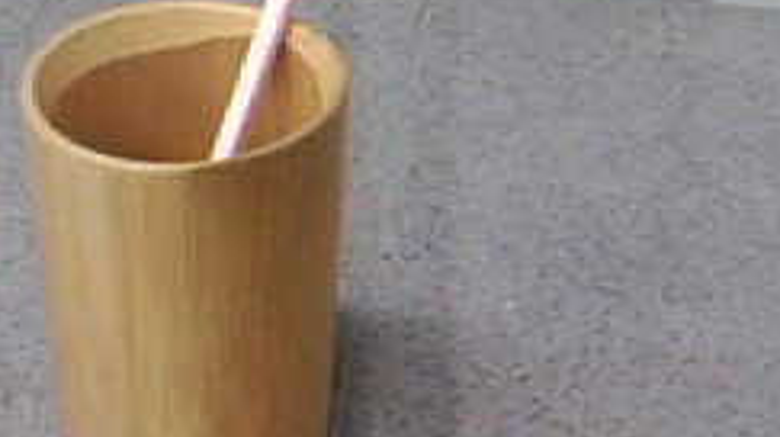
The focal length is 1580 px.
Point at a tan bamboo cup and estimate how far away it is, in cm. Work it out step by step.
Pixel: (190, 265)
Edge pixels: (46, 274), (335, 274)
Span in the image = 335 − 46 = 289 px
Real span ≈ 7.3 cm
Distance from the camera = focal length × real span / span in the image = 1580 × 7.3 / 289 = 39.9 cm
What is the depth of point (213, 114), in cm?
42.6
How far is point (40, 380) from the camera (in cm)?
50.3
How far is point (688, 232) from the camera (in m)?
0.565
